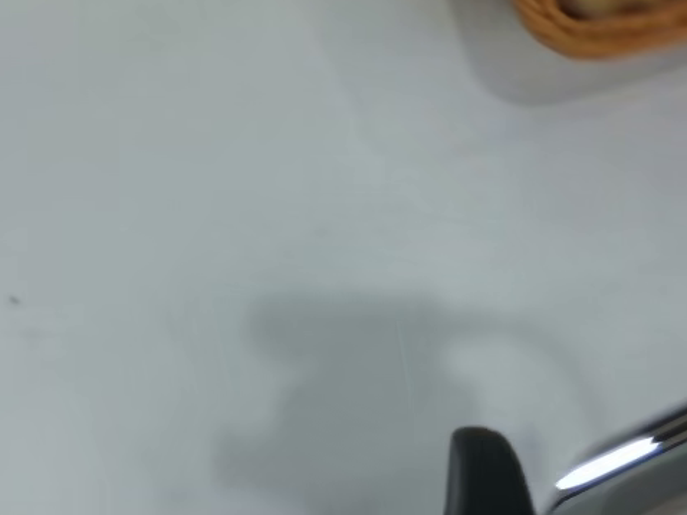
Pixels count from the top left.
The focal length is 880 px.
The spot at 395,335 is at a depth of 0.45m.
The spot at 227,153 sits 0.46m from the camera.
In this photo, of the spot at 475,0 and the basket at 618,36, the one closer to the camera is the basket at 618,36.
